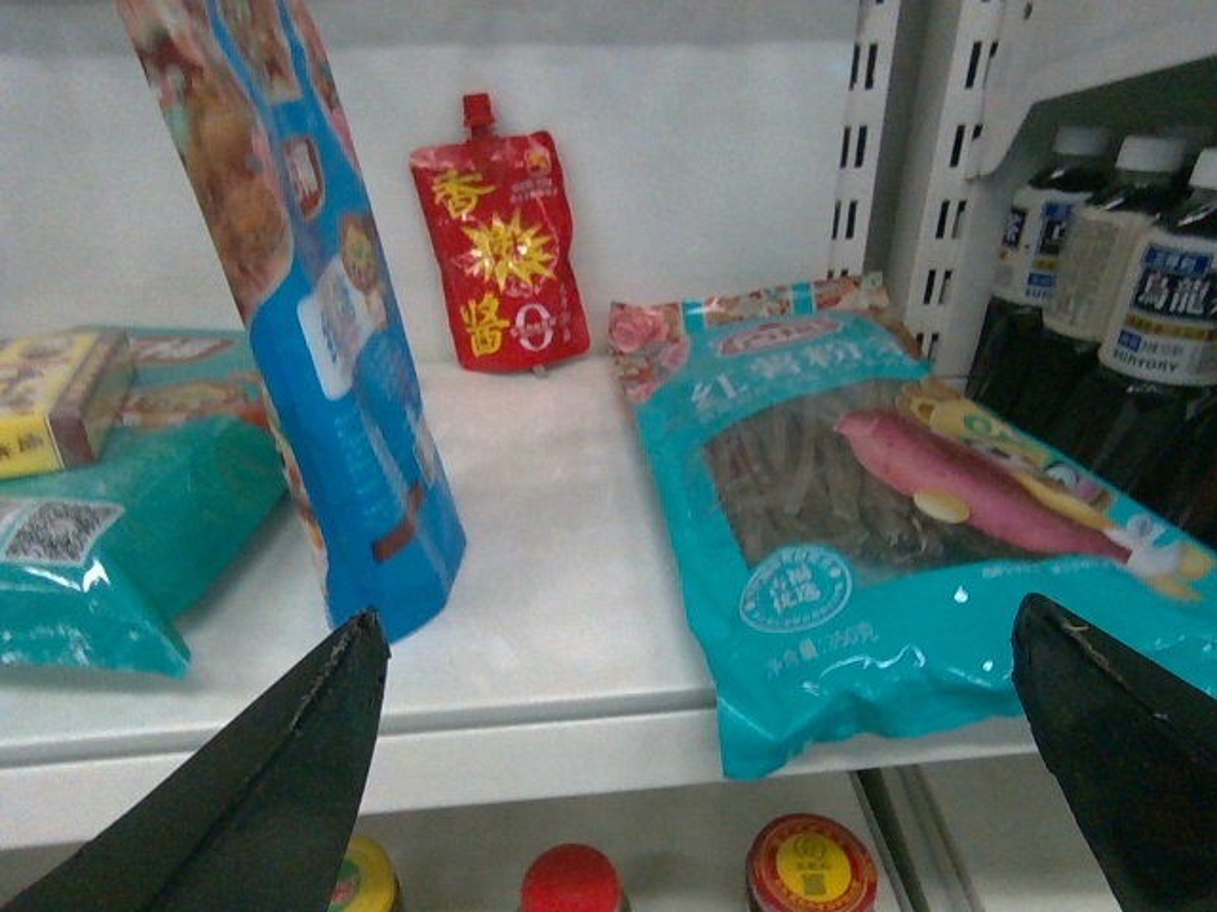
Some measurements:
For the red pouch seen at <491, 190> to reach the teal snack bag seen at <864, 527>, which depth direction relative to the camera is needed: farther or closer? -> Closer
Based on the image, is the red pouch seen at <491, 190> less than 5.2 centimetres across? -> No
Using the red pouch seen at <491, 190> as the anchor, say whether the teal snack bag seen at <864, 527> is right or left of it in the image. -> Right
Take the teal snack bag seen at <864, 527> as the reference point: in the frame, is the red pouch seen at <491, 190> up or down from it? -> Up
